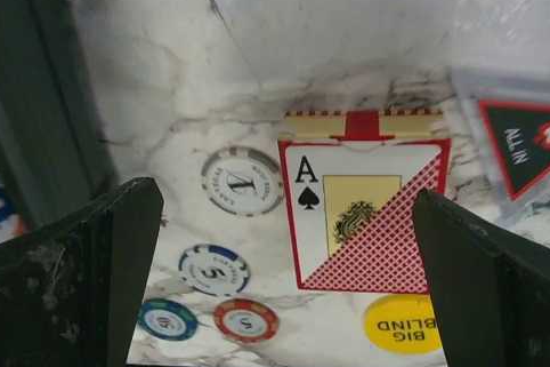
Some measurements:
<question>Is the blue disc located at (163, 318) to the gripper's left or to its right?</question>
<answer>Left.</answer>
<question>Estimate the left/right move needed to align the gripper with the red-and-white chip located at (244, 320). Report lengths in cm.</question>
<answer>Left: 2.8cm.</answer>
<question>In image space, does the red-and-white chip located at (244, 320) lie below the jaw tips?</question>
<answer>Yes.</answer>
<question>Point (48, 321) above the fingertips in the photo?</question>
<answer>No.</answer>
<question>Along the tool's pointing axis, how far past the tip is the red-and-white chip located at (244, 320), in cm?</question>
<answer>Around 1.1cm.</answer>
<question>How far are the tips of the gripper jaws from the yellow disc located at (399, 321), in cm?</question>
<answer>Around 14.4cm.</answer>
